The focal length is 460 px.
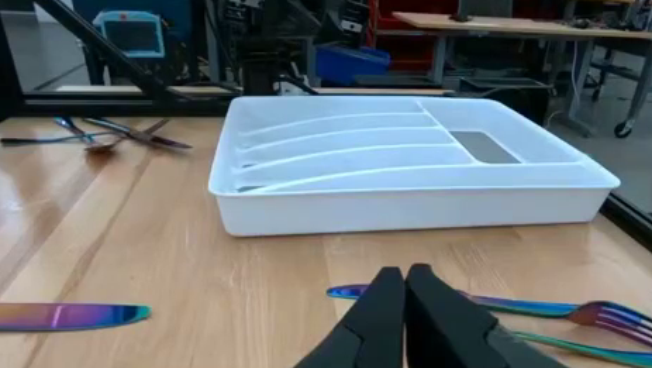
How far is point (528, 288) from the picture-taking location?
35.2 centimetres

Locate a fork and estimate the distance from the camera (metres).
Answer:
(580, 320), 0.316 metres

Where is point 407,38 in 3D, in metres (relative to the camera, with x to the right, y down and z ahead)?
(0.662, -1.161, 3.677)

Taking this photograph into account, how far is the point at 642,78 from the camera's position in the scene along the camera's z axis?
10.170 ft

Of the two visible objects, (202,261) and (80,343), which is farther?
(202,261)

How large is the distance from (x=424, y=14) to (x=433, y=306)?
371.2 cm

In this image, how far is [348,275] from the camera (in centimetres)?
36.4

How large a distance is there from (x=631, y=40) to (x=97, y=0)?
3.412 metres

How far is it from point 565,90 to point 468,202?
146.38 inches

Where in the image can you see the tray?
(397, 162)

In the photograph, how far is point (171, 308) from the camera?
0.326 metres

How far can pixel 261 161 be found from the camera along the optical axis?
1.825 ft

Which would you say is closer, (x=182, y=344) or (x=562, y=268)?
(x=182, y=344)

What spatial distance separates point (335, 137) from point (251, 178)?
11.9 centimetres

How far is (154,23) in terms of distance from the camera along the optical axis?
265.8 centimetres

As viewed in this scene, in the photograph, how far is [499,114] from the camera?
0.648 m

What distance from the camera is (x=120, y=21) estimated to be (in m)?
2.604

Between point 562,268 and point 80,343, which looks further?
point 562,268

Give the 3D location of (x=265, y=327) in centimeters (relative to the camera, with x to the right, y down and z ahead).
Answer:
(-4.1, 9.8, 30.9)
